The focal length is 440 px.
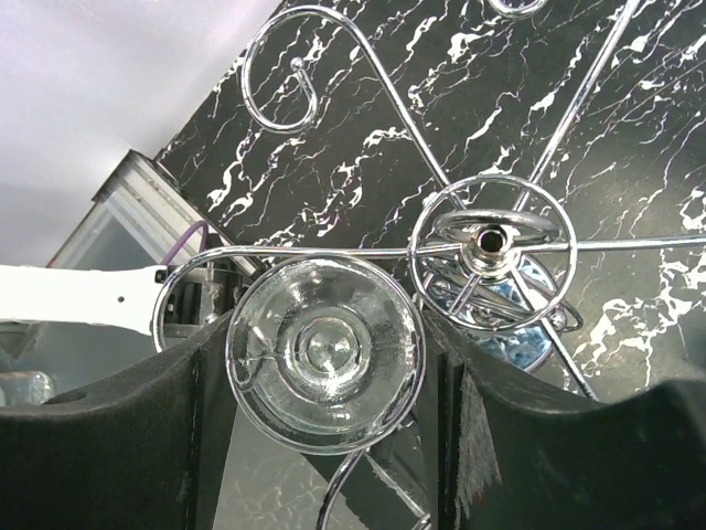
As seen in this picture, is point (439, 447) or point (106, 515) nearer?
point (106, 515)

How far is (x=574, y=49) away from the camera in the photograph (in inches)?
18.61

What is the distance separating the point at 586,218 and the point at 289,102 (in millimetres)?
384

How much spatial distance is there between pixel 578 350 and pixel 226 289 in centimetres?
34.6

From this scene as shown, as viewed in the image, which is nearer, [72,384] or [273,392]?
[273,392]

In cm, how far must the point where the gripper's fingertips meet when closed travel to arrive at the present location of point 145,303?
29.9

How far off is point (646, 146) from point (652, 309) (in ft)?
0.543

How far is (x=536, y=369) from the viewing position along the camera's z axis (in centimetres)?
42.4

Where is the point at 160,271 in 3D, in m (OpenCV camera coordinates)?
(-0.177, 0.002, 0.396)

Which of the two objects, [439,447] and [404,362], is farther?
[404,362]

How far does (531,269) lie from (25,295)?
47.1cm

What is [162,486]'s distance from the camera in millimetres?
73

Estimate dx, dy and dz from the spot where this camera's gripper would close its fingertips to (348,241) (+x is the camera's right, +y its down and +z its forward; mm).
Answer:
(1, -49, 362)

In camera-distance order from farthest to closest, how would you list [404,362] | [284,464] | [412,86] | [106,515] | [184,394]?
[412,86] > [284,464] > [404,362] > [184,394] > [106,515]

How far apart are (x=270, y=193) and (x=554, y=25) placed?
38.2cm

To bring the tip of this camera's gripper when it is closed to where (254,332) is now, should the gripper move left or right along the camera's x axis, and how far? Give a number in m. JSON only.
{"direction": "left", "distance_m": 0.021}

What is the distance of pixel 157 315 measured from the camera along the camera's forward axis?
382 mm

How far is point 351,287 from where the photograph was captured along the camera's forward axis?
0.126 metres

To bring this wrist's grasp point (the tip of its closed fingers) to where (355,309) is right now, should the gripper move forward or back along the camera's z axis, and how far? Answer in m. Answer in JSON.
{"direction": "back", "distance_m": 0.024}

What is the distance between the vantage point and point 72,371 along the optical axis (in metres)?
0.604

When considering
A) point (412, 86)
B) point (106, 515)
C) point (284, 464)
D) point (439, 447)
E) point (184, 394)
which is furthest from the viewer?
point (412, 86)

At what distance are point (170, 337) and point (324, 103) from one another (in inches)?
13.46

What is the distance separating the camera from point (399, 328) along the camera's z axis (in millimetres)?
126

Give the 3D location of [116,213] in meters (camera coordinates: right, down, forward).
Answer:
(-0.345, -0.080, 0.626)

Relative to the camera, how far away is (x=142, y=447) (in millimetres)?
66

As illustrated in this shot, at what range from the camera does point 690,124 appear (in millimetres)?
427

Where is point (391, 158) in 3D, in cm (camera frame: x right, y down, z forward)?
(4.4, -13.1, 51.3)
